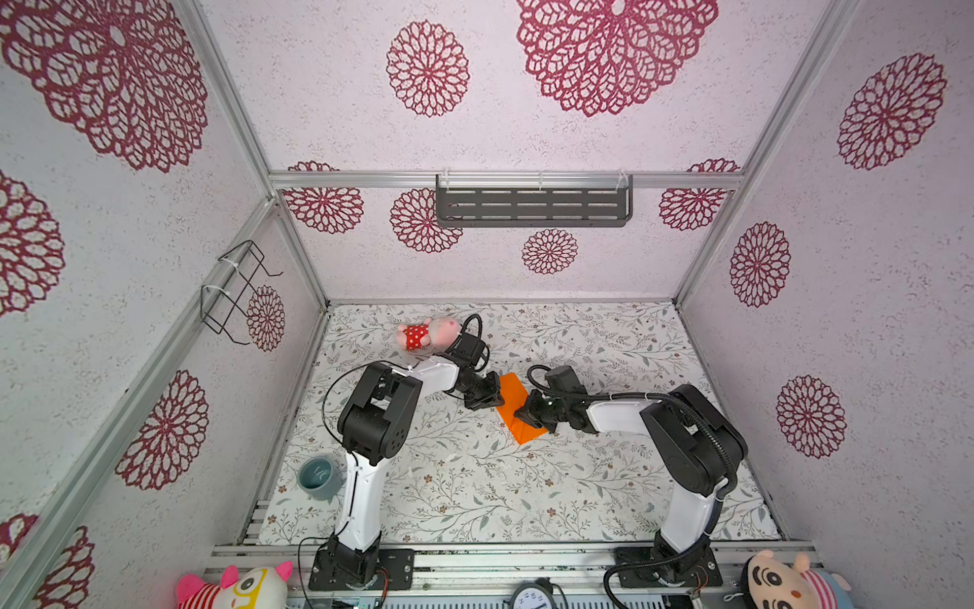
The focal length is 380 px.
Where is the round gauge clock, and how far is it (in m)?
(540, 594), 0.703 m
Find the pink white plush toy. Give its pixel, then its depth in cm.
(263, 587), 67.2 cm
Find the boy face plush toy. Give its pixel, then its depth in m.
(769, 581), 0.668 m
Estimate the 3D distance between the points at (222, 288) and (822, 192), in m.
1.225
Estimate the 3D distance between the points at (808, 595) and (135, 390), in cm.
116.8
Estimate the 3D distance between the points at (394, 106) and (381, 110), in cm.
3.3
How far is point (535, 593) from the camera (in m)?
0.703
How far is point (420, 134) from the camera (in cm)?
88.1
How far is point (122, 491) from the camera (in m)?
0.586
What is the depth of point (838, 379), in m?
0.729
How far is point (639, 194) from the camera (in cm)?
97.3
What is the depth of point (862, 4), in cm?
68.0
